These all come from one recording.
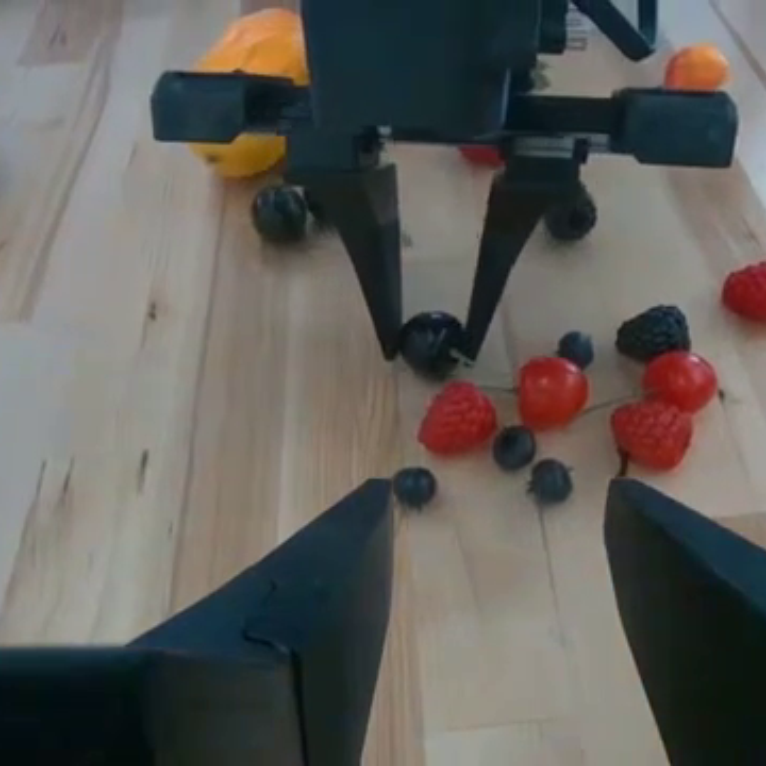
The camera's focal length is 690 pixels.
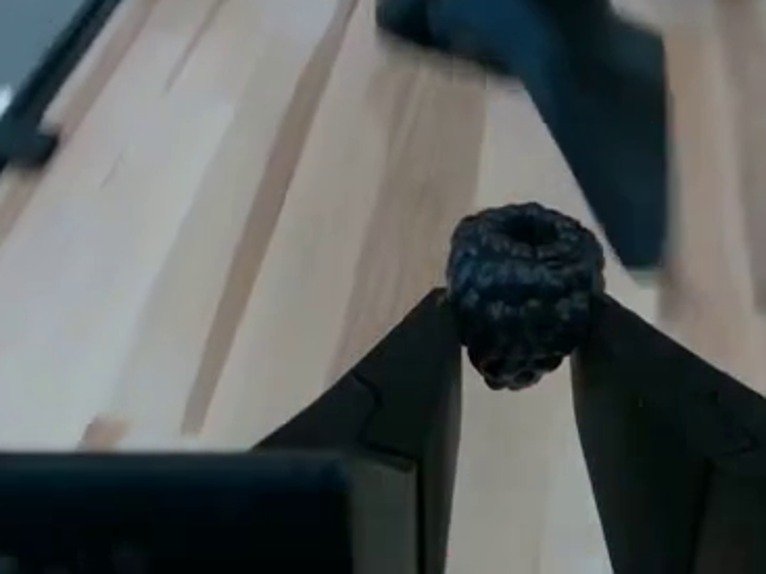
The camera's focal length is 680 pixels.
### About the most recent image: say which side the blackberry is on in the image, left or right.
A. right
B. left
A

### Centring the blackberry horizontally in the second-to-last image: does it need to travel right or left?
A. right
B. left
B

